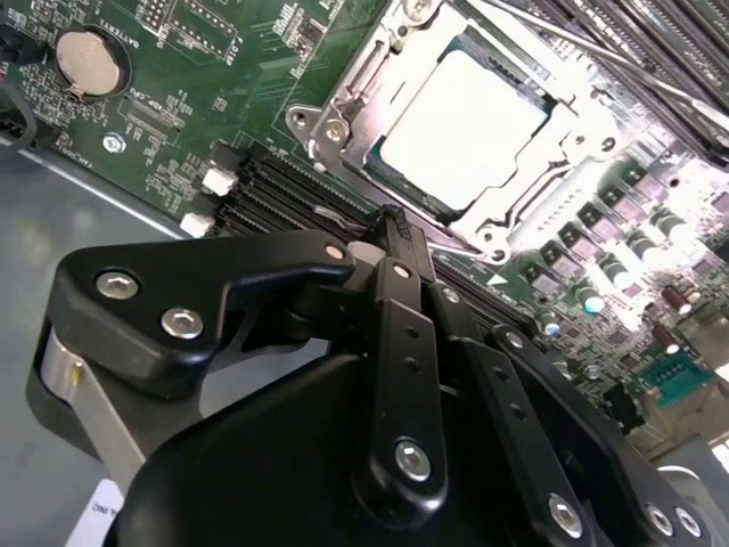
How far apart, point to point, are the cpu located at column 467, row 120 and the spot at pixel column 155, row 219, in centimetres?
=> 12.4
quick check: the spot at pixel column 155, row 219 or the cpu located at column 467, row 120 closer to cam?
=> cpu located at column 467, row 120
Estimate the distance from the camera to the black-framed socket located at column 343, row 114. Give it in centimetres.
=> 15.4
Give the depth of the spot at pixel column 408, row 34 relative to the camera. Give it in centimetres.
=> 13.9
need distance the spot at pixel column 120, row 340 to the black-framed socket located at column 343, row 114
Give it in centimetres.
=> 11.2
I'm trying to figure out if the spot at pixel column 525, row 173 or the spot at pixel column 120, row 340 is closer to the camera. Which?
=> spot at pixel column 120, row 340
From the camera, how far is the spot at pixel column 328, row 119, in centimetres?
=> 15.4
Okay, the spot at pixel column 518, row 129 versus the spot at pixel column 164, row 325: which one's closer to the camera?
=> spot at pixel column 164, row 325
